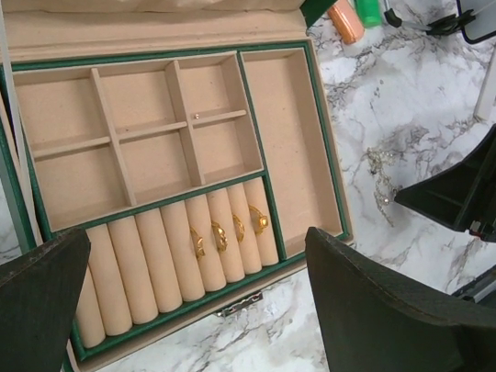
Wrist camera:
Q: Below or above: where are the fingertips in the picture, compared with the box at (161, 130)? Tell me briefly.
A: In the picture, the fingertips are below the box at (161, 130).
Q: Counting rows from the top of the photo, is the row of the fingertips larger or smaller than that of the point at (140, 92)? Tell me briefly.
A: The row number is larger for the fingertips.
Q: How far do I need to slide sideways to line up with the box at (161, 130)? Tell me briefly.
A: Maybe 0.025 m left.
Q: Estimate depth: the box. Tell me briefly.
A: 0.242 m or so.
